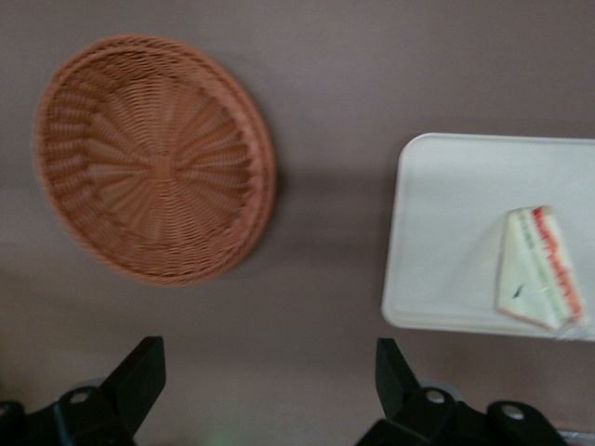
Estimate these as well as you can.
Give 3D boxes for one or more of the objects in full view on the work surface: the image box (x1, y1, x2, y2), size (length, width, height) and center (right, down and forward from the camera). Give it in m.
1. brown wicker basket: [35, 35, 275, 285]; [0.280, 0.279, 0.055]; [-0.166, -0.067, 0.446] m

